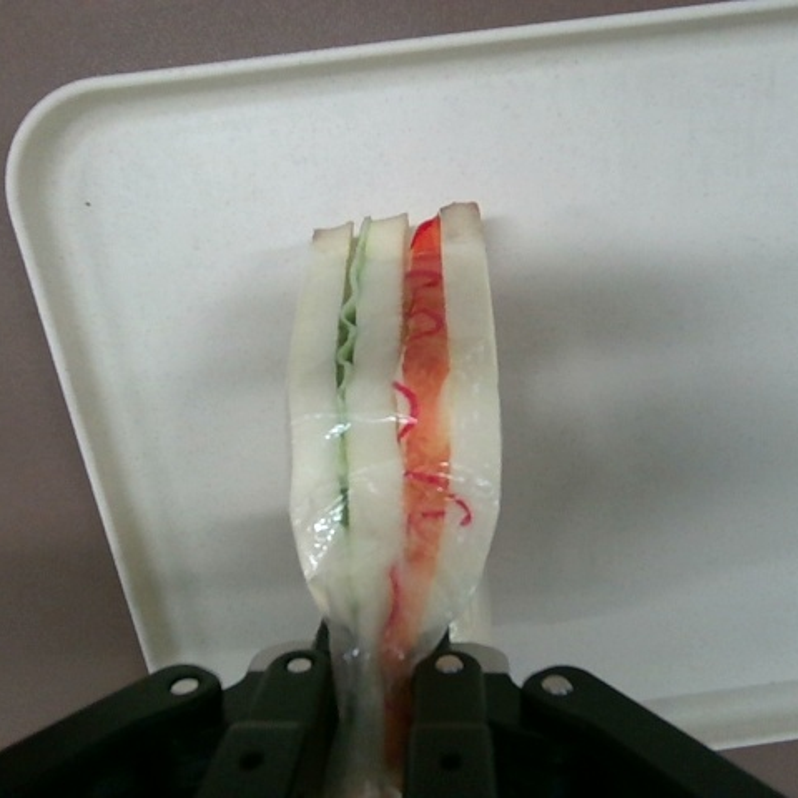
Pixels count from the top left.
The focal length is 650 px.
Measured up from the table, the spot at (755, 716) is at 0.0 centimetres.
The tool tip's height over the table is 7.3 centimetres.
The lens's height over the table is 21.5 centimetres.
